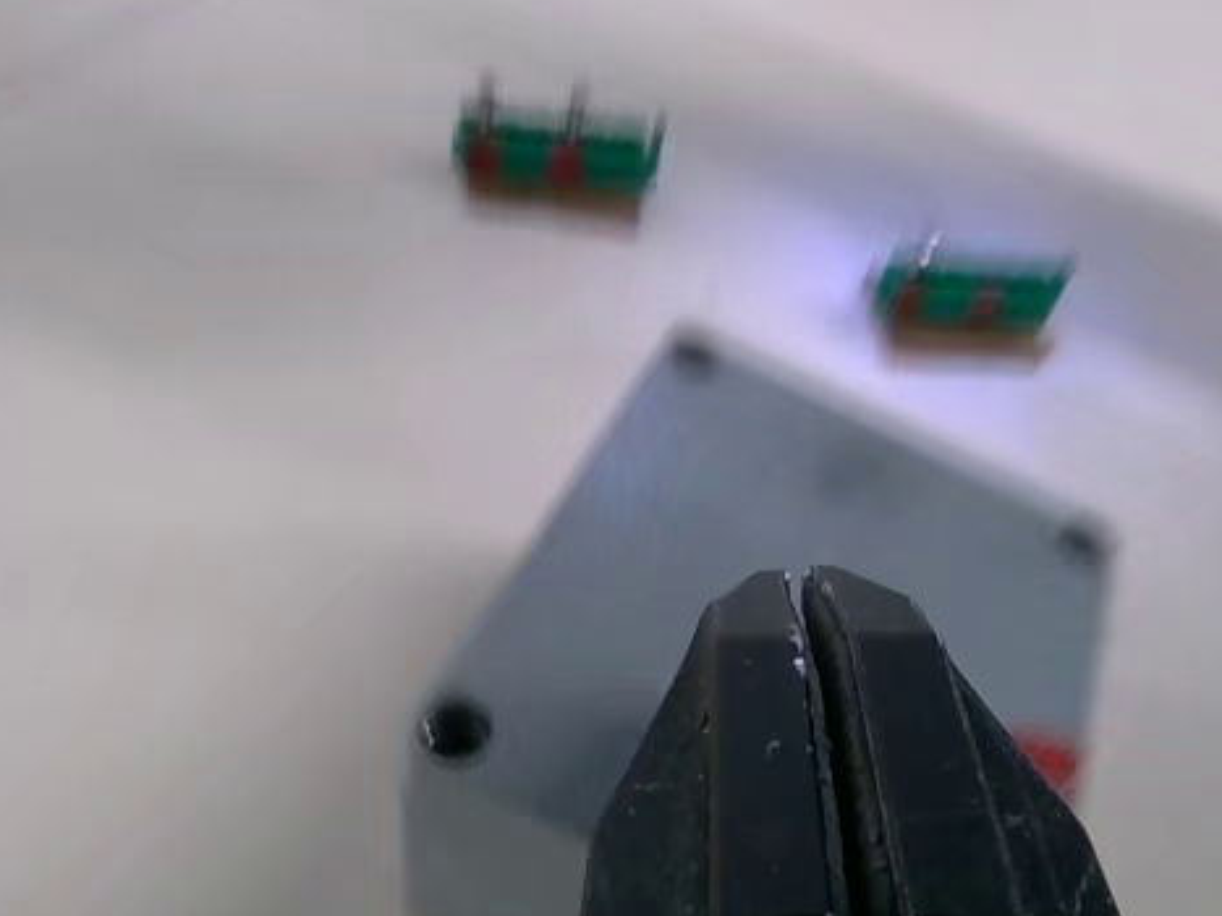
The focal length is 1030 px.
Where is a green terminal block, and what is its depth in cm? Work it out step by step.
Location: (940, 299)
Opposite edges: (872, 284), (1047, 315)
Span in the image = √((1047 − 872)² + (315 − 284)²) = 178 px
Physical span ≈ 4.6 cm
Distance = focal length × physical span / span in the image = 1030 × 4.6 / 178 = 26.6 cm
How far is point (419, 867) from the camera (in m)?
0.133
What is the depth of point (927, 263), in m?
0.249
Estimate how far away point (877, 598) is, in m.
0.082
